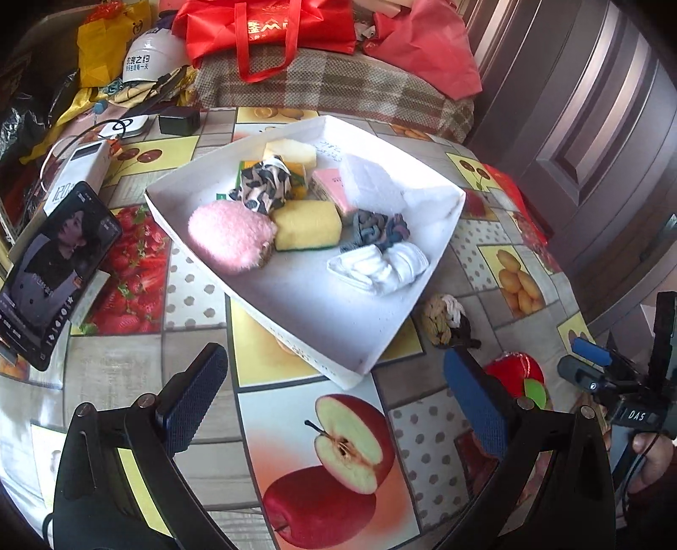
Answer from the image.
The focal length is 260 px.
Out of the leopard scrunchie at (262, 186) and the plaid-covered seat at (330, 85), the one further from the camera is the plaid-covered seat.
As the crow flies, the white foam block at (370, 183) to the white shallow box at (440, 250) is 0.092 m.
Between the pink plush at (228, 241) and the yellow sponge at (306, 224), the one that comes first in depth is the pink plush.
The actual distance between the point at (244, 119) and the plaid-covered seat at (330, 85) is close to 0.248 m.
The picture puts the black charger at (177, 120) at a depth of 0.293 m.
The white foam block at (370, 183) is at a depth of 0.235 m.
